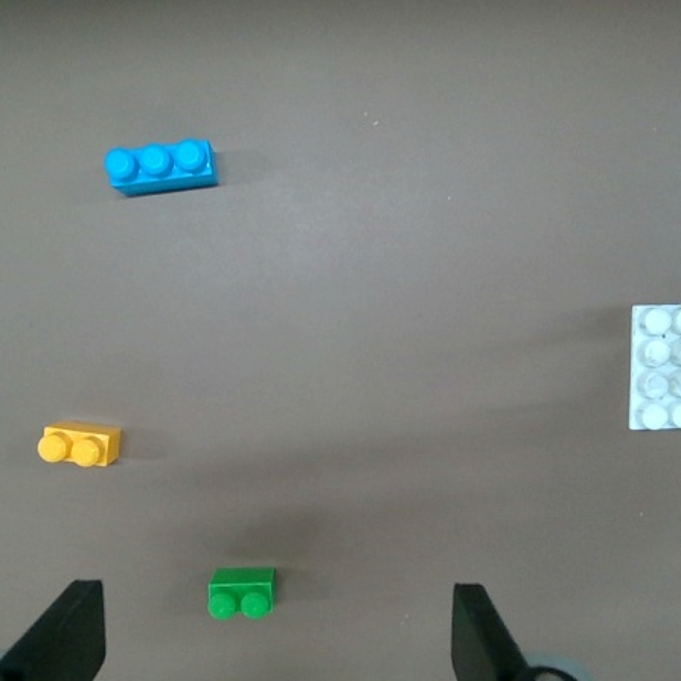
- If you faced the camera, which of your ears, right or left, would be farther from the green brick seen at (238, 590)?
- left
- If this photo were mirrored left to right, would the block seen at (156, 168) end up on the right half?
- yes
- Which is safer from a crop that removes the bottom part of the photo, the green brick seen at (238, 590) or the block seen at (156, 168)?
- the block
